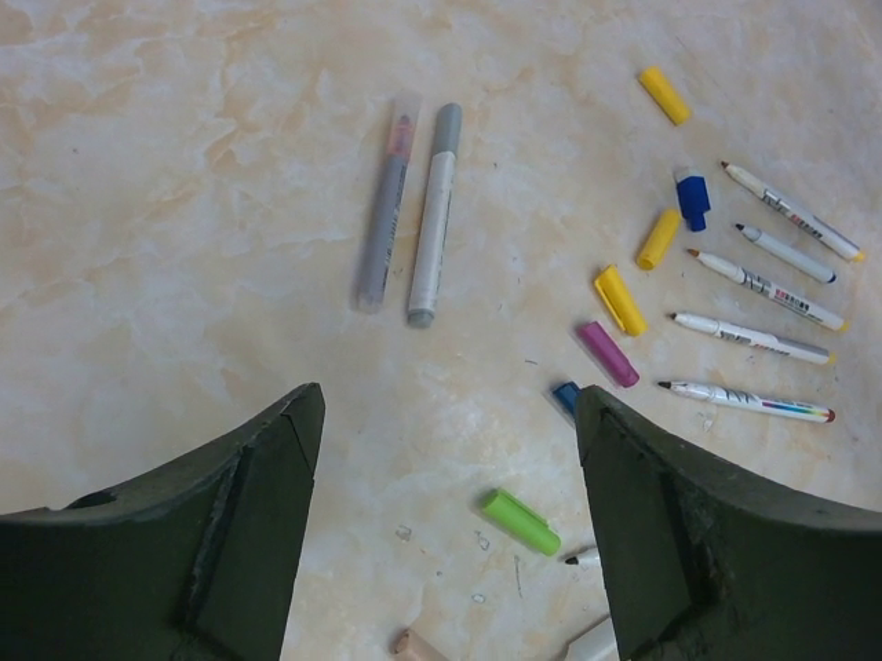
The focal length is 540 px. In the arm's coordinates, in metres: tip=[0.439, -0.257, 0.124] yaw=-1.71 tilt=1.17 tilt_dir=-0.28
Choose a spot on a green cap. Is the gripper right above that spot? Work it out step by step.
Green cap: at (503, 508)
Spot straight below the gripper: (383, 433)
Error right in the picture ≈ 0.056 m
Error up in the picture ≈ -0.033 m
Picture right, in the arm's axes = (cos(yaw), sin(yaw)) = (cos(-1.71), sin(-1.71)) = (-0.139, -0.990)
Picture up, in the arm's axes = (-sin(yaw), cos(yaw)) = (0.990, -0.139)
Move = error right · picture right + error up · picture up = 0.056 · (-0.139, -0.990) + (-0.033) · (0.990, -0.139) = (-0.040, -0.051) m
Goal = tip + move = (0.439, -0.257) + (-0.040, -0.051) = (0.399, -0.308) m
Length of the move = √((-0.040)² + (-0.051)²) = 0.065 m
Lined up (within 0.02 m)? 0.065 ≥ 0.02, so no
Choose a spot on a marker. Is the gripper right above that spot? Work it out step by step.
Marker: at (721, 395)
Spot straight below the gripper: (383, 433)
Error right in the picture ≈ 0.196 m
Error up in the picture ≈ 0.027 m
Picture right, in the arm's axes = (cos(yaw), sin(yaw)) = (cos(-1.71), sin(-1.71)) = (-0.139, -0.990)
Picture up, in the arm's axes = (-sin(yaw), cos(yaw)) = (0.990, -0.139)
Move = error right · picture right + error up · picture up = 0.196 · (-0.139, -0.990) + 0.027 · (0.990, -0.139) = (-0.001, -0.198) m
Goal = tip + move = (0.439, -0.257) + (-0.001, -0.198) = (0.438, -0.455) m
Length of the move = √((-0.001)² + (-0.198)²) = 0.198 m
Lined up (within 0.02 m)? 0.198 ≥ 0.02, so no
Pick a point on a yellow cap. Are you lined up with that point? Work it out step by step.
Yellow cap: at (613, 292)
Spot straight below the gripper: (383, 433)
Error right in the picture ≈ 0.124 m
Error up in the picture ≈ 0.080 m
Picture right, in the arm's axes = (cos(yaw), sin(yaw)) = (cos(-1.71), sin(-1.71)) = (-0.139, -0.990)
Picture up, in the arm's axes = (-sin(yaw), cos(yaw)) = (0.990, -0.139)
Move = error right · picture right + error up · picture up = 0.124 · (-0.139, -0.990) + 0.080 · (0.990, -0.139) = (0.062, -0.134) m
Goal = tip + move = (0.439, -0.257) + (0.062, -0.134) = (0.501, -0.391) m
Length of the move = √(0.062² + (-0.134)²) = 0.148 m
Lined up (within 0.02 m)? 0.148 ≥ 0.02, so no
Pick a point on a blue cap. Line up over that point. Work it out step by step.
Blue cap: at (693, 198)
Spot straight below the gripper: (383, 433)
Error right in the picture ≈ 0.187 m
Error up in the picture ≈ 0.148 m
Picture right, in the arm's axes = (cos(yaw), sin(yaw)) = (cos(-1.71), sin(-1.71)) = (-0.139, -0.990)
Picture up, in the arm's axes = (-sin(yaw), cos(yaw)) = (0.990, -0.139)
Move = error right · picture right + error up · picture up = 0.187 · (-0.139, -0.990) + 0.148 · (0.990, -0.139) = (0.121, -0.206) m
Goal = tip + move = (0.439, -0.257) + (0.121, -0.206) = (0.560, -0.463) m
Length of the move = √(0.121² + (-0.206)²) = 0.239 m
Lined up already (within 0.02 m)? 0.239 ≥ 0.02, so no
